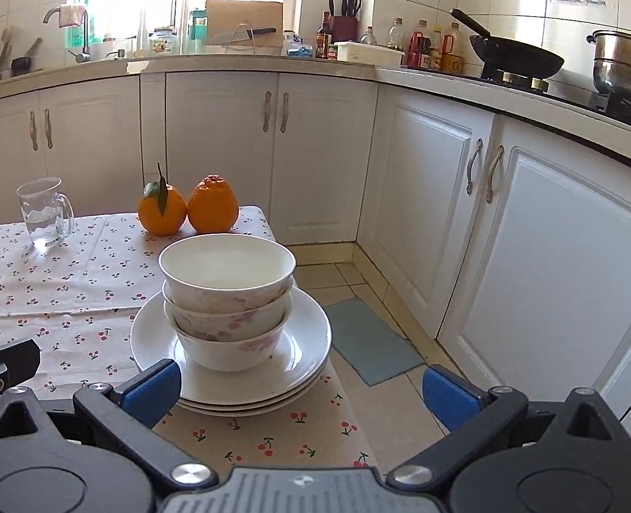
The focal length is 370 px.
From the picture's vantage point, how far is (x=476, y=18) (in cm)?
132.7

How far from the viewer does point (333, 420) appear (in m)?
0.30

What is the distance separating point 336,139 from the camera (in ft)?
4.44

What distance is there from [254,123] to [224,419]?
113.0 centimetres

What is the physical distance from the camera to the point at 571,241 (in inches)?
24.06

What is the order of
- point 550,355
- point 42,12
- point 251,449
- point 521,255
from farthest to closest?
point 42,12, point 521,255, point 550,355, point 251,449

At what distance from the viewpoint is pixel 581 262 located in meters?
0.59

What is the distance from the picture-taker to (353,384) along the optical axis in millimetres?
1036

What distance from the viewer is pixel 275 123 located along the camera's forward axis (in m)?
1.26

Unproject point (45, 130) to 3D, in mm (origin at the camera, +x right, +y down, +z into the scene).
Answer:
(-915, -451, 989)

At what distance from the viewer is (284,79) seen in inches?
46.65

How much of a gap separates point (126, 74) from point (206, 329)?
1.10m

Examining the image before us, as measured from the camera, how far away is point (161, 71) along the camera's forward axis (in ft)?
3.43

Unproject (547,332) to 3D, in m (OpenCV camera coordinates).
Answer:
(0.495, 0.154, 0.678)

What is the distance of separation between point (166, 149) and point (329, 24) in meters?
0.94

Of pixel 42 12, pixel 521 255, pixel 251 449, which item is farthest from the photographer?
pixel 42 12

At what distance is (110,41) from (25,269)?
1.41 m

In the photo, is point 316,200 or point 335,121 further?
point 316,200

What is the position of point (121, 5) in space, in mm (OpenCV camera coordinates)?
(-874, -1179, 1276)

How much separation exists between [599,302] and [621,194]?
0.664 ft

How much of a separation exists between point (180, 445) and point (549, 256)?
736 millimetres

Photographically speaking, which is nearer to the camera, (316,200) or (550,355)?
(550,355)

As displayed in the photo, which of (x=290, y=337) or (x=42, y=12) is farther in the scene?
(x=42, y=12)
